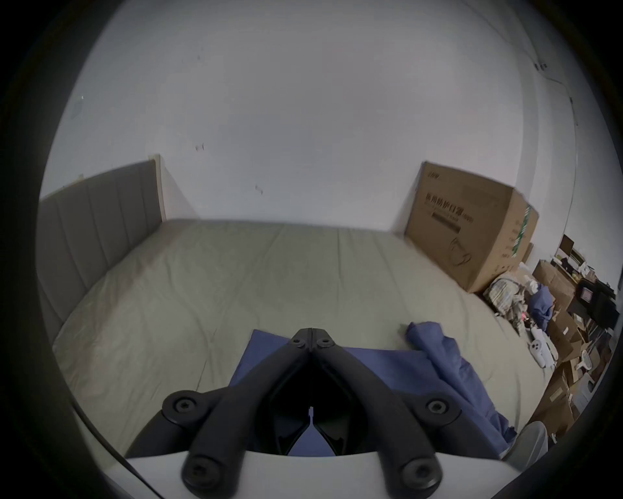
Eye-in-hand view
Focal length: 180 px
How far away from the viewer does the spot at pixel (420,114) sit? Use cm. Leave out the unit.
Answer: 75.9
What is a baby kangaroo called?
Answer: A joey
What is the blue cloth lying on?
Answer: It is lying on a bed with a plain beige cover.
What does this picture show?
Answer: A black robotic gripper is held over a bed with a blue cloth on it, with a large cardboard box on the right and a pale wall behind.
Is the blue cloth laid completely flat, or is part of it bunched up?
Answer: Part of the blue cloth is bunched up on the right side.
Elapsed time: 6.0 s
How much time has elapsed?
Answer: 6.0 seconds have elapsed.
